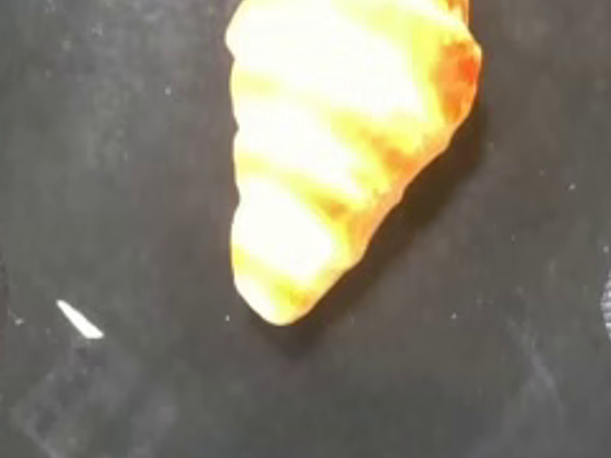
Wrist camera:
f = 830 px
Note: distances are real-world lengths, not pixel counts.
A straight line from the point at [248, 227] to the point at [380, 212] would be 43 mm long.
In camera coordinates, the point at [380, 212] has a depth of 271 mm.
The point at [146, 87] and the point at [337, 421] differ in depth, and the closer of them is the point at [337, 421].
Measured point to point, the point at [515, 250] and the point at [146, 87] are 152 mm apart.
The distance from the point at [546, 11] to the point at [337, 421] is 158 mm.
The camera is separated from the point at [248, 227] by 268 mm.
